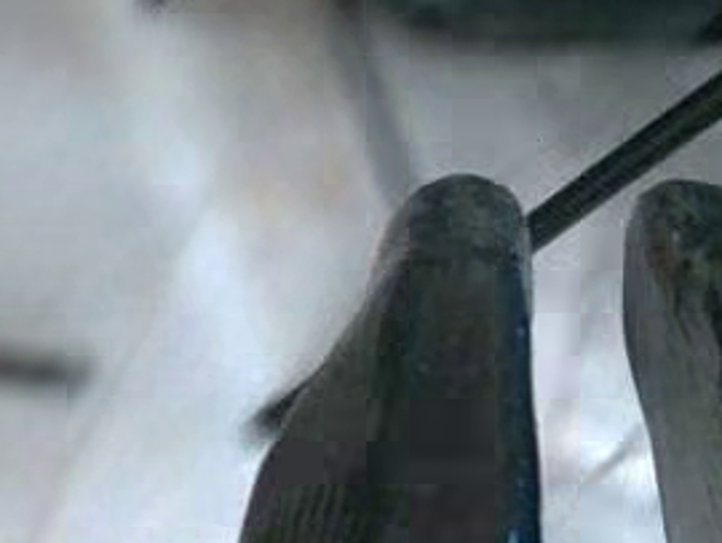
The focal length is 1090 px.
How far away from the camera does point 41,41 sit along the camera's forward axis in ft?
3.040

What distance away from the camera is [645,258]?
9.6cm

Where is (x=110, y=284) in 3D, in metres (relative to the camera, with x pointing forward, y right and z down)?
(0.835, -0.191, 0.010)

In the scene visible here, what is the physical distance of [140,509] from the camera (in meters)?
0.755

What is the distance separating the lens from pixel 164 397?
799 millimetres

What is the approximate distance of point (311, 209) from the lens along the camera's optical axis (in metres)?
0.890

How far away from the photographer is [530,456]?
0.065 meters

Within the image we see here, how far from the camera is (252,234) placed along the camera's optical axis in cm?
87.3

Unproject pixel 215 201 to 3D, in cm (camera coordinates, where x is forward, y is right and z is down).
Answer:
(88.0, -11.8, -5.7)

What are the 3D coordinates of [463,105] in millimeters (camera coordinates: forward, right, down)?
(979, 93, -151)

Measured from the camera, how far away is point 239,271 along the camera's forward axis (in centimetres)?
85.4

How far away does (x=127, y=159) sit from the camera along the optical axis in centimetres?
88.6
